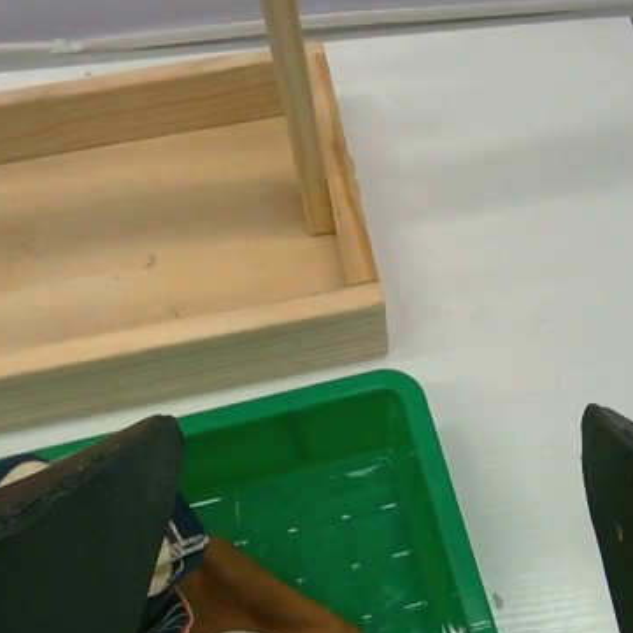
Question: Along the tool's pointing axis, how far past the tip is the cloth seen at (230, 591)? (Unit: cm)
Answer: Ignoring sideways offset, the cloth seen at (230, 591) is ahead of the fingertips along the tool axis by 3.2 centimetres.

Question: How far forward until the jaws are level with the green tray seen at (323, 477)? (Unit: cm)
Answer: For the fingertips to be even with the green tray, the arm must advance 9.5 centimetres.

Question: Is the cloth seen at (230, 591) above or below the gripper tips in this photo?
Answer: The cloth seen at (230, 591) appears below the gripper tips in the photo.

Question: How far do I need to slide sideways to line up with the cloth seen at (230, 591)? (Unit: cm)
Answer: With respect to the gripper tips, the lateral displacement of the cloth seen at (230, 591) is 7.3 centimetres left.

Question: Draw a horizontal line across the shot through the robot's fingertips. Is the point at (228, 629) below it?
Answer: Yes.

